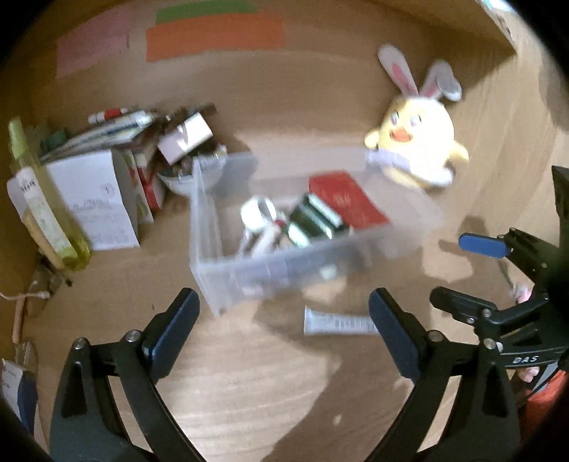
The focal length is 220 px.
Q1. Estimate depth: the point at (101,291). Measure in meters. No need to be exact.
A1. Its depth is about 0.18m.

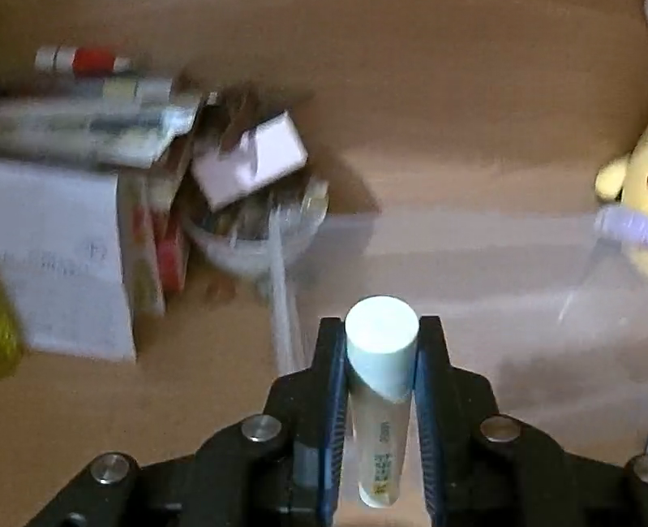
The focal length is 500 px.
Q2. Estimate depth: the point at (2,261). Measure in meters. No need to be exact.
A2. Its depth is about 0.26m.

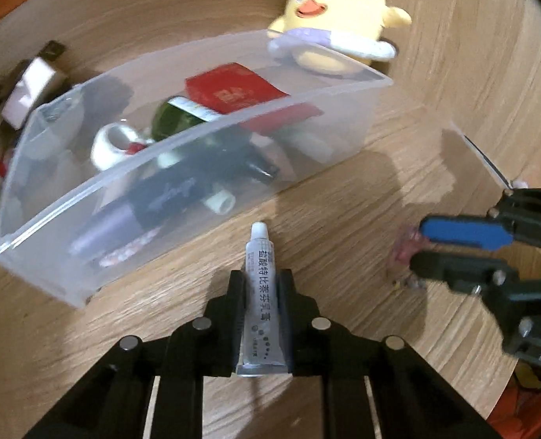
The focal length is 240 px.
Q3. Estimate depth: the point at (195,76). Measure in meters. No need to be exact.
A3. Its depth is about 0.19m.

